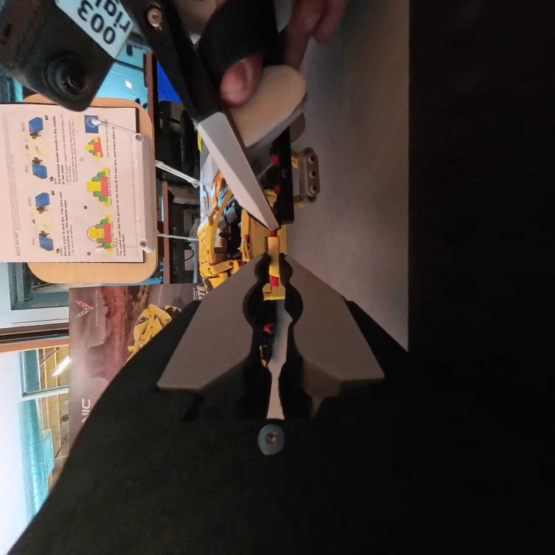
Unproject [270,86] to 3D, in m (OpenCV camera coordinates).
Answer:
(-0.004, -0.096, 0.116)

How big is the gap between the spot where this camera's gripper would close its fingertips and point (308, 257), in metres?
0.046

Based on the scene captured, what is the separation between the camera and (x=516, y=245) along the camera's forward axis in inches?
2.48

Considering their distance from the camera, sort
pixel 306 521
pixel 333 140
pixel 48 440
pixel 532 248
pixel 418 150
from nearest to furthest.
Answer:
pixel 306 521
pixel 532 248
pixel 418 150
pixel 333 140
pixel 48 440

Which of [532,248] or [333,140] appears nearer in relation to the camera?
[532,248]

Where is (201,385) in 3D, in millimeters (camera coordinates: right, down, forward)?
(-21, 30, 64)

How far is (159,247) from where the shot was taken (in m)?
1.628

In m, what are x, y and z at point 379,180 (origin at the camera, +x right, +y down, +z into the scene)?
(0.056, -0.054, 0.128)

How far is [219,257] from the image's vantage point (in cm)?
23.3

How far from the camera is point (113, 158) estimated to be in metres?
0.432

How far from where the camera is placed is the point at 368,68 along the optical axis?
5.21 inches

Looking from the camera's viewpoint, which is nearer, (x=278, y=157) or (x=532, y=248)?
(x=532, y=248)

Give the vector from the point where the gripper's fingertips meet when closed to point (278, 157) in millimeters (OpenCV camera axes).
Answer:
(0, -54, -20)

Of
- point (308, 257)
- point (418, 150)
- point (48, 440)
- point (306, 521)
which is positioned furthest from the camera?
point (48, 440)

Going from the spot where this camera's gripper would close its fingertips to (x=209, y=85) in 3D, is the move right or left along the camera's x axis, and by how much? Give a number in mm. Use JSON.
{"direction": "left", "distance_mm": 32}

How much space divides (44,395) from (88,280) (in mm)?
4109

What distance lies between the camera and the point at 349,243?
0.150 metres

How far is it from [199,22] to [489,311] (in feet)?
0.584

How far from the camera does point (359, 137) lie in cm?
14.0

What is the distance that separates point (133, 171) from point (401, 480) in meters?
0.541

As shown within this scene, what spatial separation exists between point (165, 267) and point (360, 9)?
1732 mm

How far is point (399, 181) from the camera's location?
0.384 ft

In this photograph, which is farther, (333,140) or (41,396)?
(41,396)

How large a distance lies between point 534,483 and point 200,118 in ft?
0.569

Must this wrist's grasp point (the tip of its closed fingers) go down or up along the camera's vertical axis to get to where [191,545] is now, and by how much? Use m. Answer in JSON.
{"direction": "down", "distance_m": 0.057}

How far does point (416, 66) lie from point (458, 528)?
0.449ft

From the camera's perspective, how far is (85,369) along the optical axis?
1.426 feet
